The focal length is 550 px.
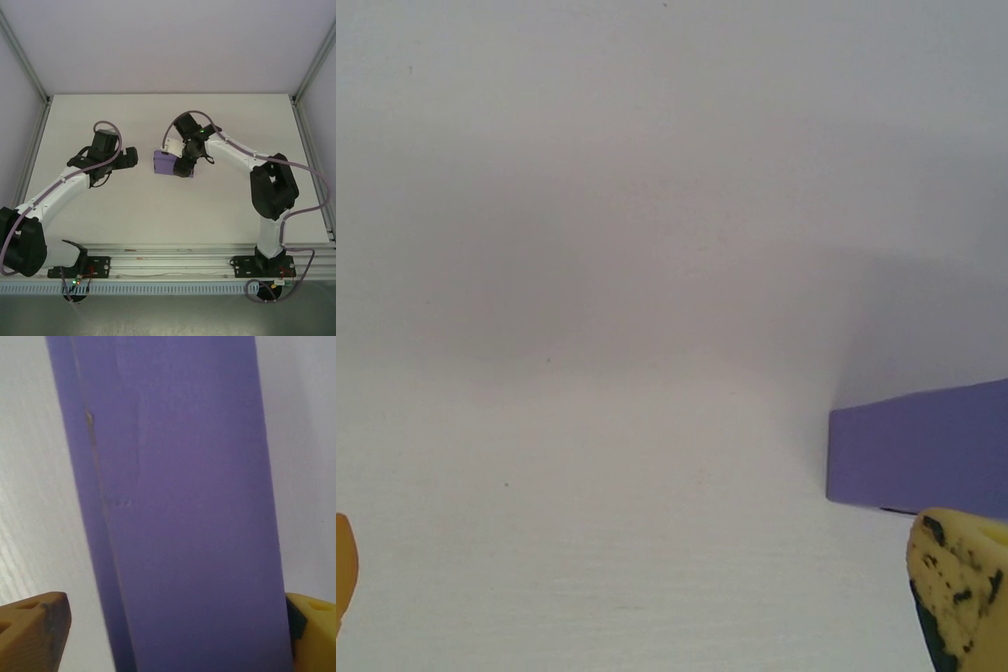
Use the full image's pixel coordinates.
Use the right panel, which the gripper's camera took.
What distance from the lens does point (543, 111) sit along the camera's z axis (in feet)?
0.813

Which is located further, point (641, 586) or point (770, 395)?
point (770, 395)

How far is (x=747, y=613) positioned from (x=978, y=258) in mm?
212

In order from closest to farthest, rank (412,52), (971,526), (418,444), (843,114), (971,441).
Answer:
(971,526)
(971,441)
(418,444)
(412,52)
(843,114)

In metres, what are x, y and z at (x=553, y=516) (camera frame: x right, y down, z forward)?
(-0.046, 0.071, 0.210)

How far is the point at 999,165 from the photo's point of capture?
316mm

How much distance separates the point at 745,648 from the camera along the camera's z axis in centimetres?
22.0

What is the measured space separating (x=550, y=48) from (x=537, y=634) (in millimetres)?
255

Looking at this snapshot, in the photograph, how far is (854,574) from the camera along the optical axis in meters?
0.239

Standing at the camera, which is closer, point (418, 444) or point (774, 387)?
point (418, 444)

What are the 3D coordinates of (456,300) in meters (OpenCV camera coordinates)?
(-0.088, -0.015, 0.218)

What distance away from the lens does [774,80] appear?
288mm

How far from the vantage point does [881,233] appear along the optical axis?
0.284 metres

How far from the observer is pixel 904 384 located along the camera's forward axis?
0.267 m

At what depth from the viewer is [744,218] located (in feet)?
0.865

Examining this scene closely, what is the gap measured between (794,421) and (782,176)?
0.120 meters

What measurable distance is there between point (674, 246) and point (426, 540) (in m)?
0.159
